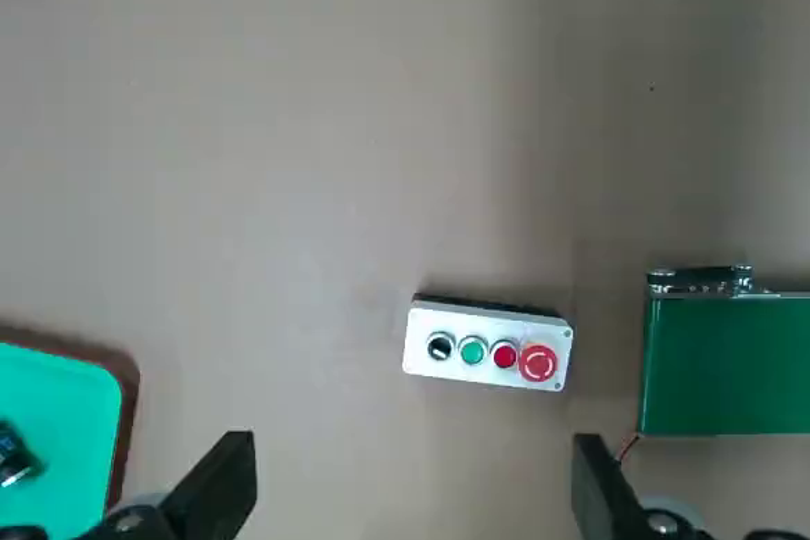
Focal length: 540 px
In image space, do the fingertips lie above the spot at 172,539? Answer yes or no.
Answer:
Yes.
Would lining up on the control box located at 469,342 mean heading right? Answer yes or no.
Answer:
Yes.
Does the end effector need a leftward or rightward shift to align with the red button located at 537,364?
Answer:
In this image, the red button located at 537,364 sits on the gripper's right.
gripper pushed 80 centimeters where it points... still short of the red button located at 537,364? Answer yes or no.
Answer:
No.
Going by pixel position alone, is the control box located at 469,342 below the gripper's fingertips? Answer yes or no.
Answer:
No.
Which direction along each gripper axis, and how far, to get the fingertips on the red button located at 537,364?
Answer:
In gripper coordinates, the offset from the fingertips to the red button located at 537,364 is 9.3 centimeters right, 9.4 centimeters down and 37.3 centimeters forward.
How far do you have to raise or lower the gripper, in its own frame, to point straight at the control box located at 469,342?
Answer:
For the arm to point straight at the control box located at 469,342, its up/down shift in the gripper's frame is 7.4 centimeters down.
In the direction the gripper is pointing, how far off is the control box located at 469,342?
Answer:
The remaining forward travel before the fingers are even with the control box located at 469,342 is 38.2 centimeters.
